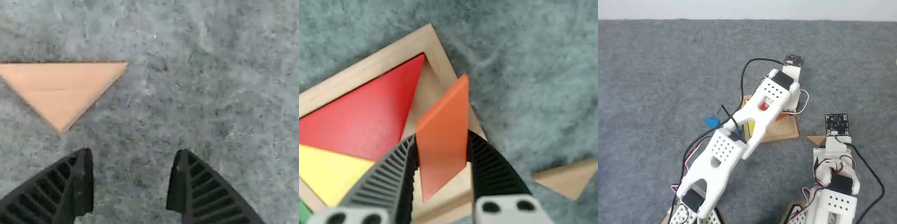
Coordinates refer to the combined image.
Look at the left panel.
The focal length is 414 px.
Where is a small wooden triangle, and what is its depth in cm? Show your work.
Location: (58, 89)
Opposite edges: (59, 62), (60, 131)
Span in pixels = √((60 - 59)² + (131 - 62)²) = 69 px
Physical span ≈ 2.5 cm
Depth = focal length · physical span / span in pixels = 414 · 2.5 / 69 = 15.0 cm
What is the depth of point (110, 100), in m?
0.16
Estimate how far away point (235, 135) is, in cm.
16.1
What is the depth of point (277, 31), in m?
0.17
